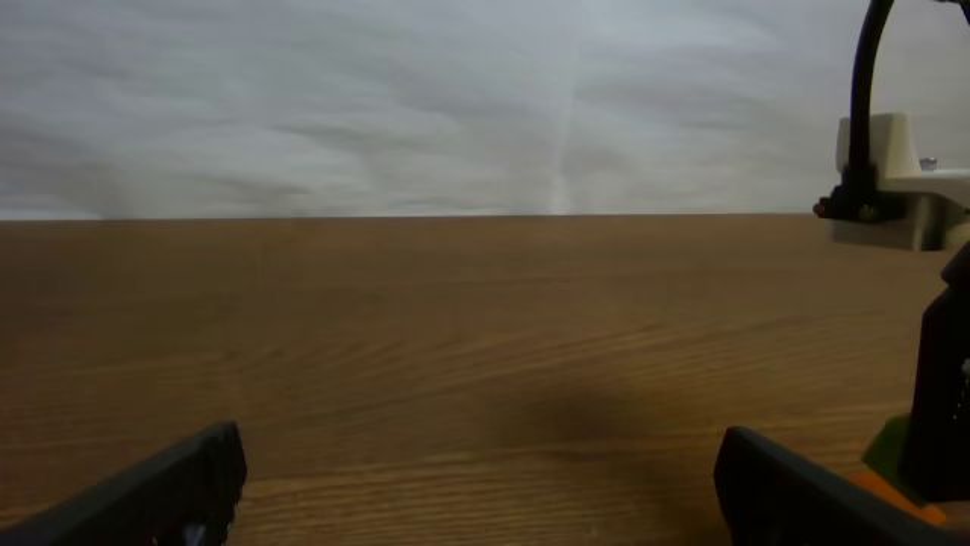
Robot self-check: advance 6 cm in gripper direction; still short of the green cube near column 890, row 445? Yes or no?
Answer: Yes
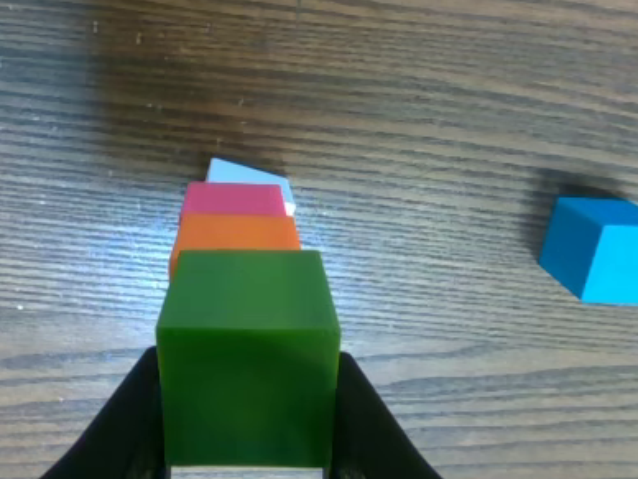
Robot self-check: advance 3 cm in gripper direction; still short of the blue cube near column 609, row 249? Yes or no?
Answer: Yes
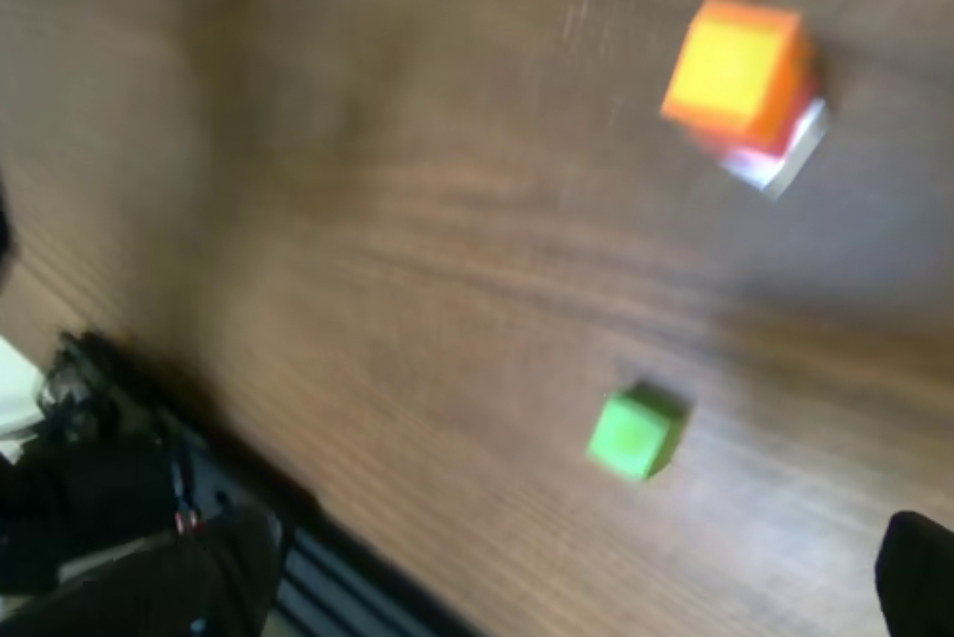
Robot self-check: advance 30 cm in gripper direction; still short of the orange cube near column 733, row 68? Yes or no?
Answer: No
